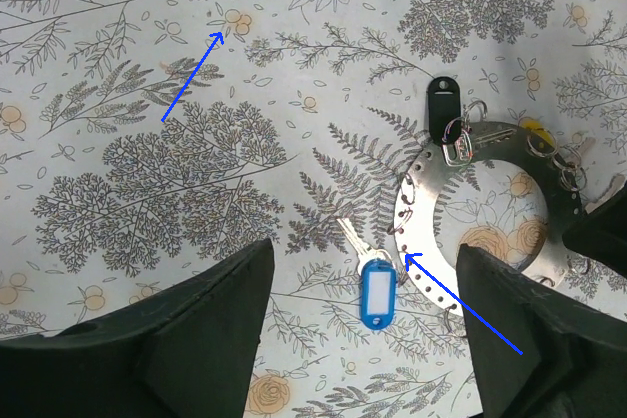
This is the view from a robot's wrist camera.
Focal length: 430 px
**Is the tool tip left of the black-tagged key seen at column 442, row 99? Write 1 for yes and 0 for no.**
1

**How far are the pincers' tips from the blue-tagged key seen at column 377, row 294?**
14.4 centimeters.

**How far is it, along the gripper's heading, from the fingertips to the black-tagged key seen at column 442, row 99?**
16.1 centimeters.

